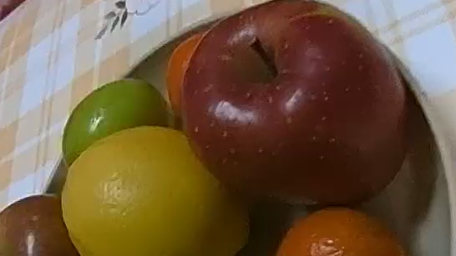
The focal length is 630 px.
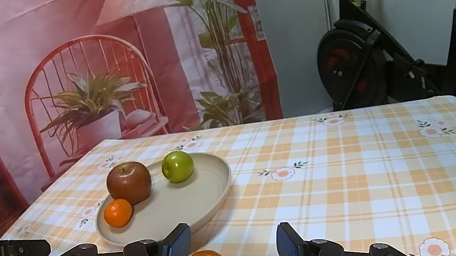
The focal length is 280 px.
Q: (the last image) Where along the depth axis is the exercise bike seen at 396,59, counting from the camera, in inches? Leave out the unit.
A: 32.3
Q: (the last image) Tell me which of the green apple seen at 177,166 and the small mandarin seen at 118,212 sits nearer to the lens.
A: small mandarin
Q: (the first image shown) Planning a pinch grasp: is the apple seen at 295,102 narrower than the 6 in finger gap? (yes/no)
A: Yes.
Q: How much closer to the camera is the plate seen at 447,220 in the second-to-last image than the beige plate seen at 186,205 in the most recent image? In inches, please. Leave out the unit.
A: 8.2
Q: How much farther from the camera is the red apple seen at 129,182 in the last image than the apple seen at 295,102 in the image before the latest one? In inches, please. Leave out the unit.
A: 8.3
